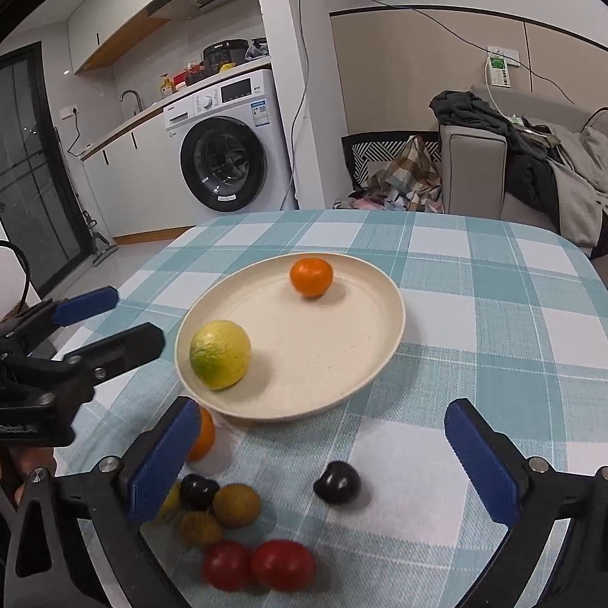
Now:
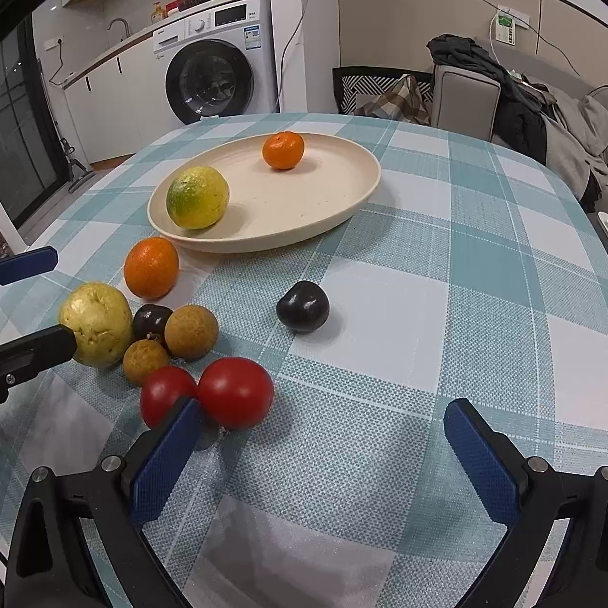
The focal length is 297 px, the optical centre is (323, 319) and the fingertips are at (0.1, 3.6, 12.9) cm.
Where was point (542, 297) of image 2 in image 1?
[564, 423]
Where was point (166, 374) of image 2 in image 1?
[223, 548]
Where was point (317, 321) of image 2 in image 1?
[351, 497]
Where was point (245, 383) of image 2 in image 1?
[290, 562]
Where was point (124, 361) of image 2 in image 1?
[180, 528]
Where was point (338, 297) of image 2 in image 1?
[369, 464]
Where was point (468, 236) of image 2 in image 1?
[494, 369]
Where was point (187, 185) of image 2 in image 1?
[207, 352]
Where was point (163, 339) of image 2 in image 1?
[212, 509]
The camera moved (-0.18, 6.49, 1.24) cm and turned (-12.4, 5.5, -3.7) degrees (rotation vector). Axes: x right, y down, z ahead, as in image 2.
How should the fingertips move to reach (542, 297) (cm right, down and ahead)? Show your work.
Match in image 1: (564, 423)
Lens distortion: too large to triangulate
Estimated depth ≈ 16.5 cm
Right of the camera ≈ 15.2 cm
Down from the camera ≈ -1.5 cm
From the fingertips = (right, down, depth) - fingertips = (15.2, -1.5, 16.5) - (0.1, 3.6, 12.9) = (15.1, -5.1, 3.6) cm
Between the fingers? no
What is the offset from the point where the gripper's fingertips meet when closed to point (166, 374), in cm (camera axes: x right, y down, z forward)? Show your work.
Match in image 1: (223, 548)
Lens distortion: too large to triangulate
Estimated depth ≈ 11.3 cm
Right of the camera ≈ -6.7 cm
Down from the camera ≈ 2.3 cm
From the fingertips = (right, down, depth) - fingertips = (-6.7, 2.3, 11.3) - (0.1, 3.6, 12.9) = (-6.8, -1.3, -1.6) cm
Between the fingers? no
